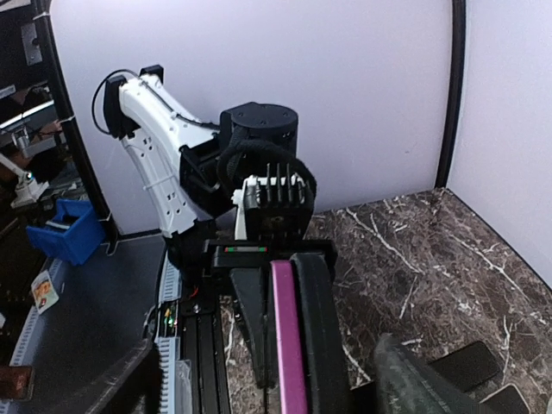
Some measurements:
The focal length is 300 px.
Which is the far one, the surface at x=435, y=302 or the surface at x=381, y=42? The surface at x=381, y=42, I'd say.
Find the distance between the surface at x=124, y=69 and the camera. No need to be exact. Somewhere near 55cm.
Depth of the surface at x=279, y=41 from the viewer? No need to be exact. 58cm, roughly.
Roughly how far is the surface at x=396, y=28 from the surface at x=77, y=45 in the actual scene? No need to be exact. ~75cm
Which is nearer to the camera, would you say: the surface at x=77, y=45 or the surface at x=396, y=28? The surface at x=77, y=45, it seems.
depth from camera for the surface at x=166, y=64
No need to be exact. I'd say 56cm.
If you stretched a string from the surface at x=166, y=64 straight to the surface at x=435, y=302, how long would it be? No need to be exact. I get 73cm.
